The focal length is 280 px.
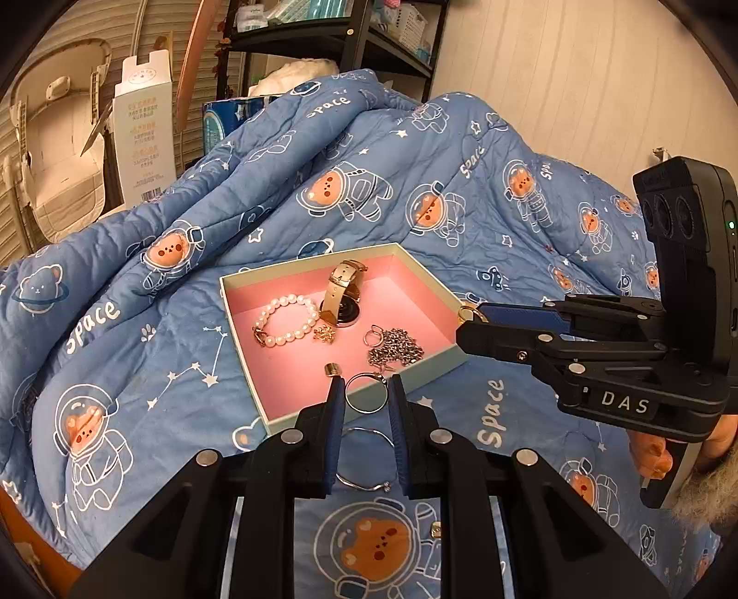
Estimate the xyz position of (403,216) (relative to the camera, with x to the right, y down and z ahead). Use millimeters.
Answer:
(47, -126, 365)

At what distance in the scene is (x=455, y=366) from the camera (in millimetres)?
255

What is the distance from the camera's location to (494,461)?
7.0 centimetres

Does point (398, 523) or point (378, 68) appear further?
point (378, 68)

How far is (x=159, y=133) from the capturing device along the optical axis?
32.3 cm

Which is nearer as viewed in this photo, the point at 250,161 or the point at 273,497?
the point at 273,497

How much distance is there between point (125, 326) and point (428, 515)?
0.993ft

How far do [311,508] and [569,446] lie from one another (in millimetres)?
248

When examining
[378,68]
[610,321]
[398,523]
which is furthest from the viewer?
[378,68]

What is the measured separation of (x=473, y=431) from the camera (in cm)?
21.3

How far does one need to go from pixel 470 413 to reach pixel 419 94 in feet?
4.591

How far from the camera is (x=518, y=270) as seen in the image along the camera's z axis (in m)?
0.415

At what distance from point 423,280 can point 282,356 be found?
164 mm

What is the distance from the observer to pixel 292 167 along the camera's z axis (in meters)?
0.310

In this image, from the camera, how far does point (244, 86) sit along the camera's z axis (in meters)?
1.221

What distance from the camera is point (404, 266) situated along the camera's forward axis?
0.321m

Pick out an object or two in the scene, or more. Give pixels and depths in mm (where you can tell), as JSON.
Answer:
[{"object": "little gold charm", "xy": [325, 333], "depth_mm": 257}, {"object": "thin silver ring", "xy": [367, 392]}, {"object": "pearl bracelet", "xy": [286, 323]}]

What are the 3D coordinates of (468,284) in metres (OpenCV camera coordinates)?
(0.137, -0.035, 0.369)
